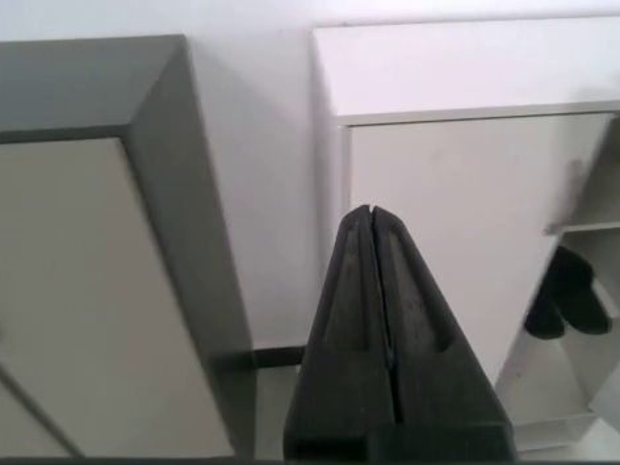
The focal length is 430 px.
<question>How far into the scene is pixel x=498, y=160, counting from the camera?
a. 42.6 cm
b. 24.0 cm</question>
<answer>a</answer>
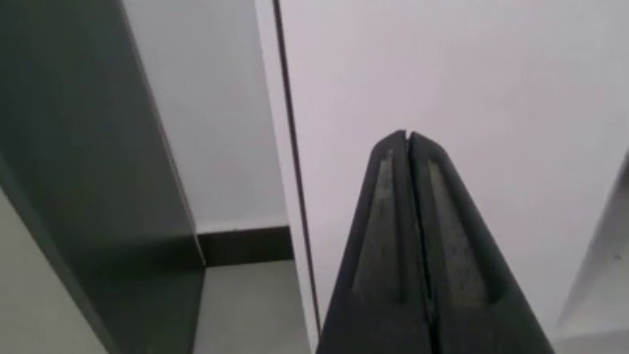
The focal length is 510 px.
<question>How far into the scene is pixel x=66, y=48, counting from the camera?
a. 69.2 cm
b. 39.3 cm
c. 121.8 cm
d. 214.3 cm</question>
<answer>b</answer>
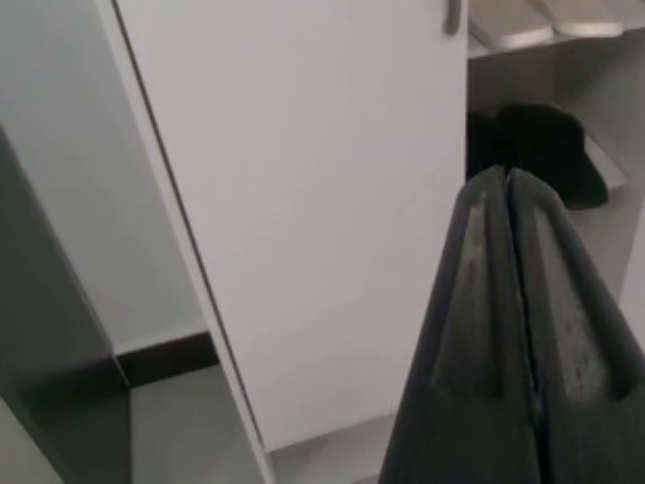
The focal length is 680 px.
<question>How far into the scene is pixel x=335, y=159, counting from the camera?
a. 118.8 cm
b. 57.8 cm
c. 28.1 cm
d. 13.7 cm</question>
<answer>b</answer>
